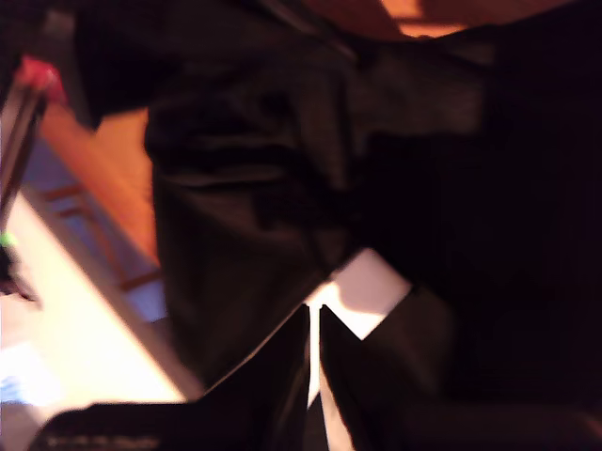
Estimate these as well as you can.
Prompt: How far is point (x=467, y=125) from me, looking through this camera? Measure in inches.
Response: Around 7.3 in

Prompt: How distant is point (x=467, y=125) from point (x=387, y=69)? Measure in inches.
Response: Around 1.8 in

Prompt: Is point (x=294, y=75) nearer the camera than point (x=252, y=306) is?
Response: Yes

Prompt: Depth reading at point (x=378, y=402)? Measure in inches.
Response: Around 3.0 in

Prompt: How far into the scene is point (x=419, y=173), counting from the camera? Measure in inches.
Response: Around 7.8 in

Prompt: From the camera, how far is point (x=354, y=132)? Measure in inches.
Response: Around 8.5 in

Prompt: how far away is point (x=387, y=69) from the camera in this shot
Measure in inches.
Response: Around 8.0 in

